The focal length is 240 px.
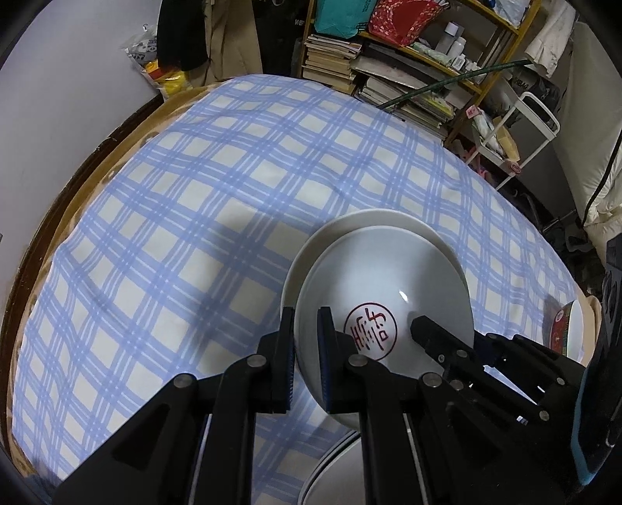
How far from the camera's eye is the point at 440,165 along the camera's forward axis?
28.7 cm

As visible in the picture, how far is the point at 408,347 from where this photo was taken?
0.146 metres

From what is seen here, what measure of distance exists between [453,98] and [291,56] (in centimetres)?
65.3

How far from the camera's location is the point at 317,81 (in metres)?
0.771

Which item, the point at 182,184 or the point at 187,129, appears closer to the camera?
the point at 182,184

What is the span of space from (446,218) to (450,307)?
149 millimetres

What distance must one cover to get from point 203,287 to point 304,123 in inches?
8.89

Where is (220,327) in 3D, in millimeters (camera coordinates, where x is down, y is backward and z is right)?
(57, -169, -67)

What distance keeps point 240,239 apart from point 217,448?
17.1cm

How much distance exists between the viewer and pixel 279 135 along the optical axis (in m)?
0.254

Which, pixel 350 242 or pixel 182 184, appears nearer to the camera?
pixel 350 242

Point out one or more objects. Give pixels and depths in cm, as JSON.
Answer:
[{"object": "white plate", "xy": [350, 227], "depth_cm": 14.4}, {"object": "white bowl", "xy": [383, 299], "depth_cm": 15.4}, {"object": "checked worktop", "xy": [175, 233], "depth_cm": 19.2}]

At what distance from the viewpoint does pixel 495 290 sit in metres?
0.227

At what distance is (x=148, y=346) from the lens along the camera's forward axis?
0.505ft

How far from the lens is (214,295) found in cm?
17.7

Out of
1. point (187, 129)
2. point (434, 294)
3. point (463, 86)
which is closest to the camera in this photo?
point (434, 294)

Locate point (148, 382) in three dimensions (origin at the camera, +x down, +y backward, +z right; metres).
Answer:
(0.106, -0.143, -0.130)

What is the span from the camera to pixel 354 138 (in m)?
0.274
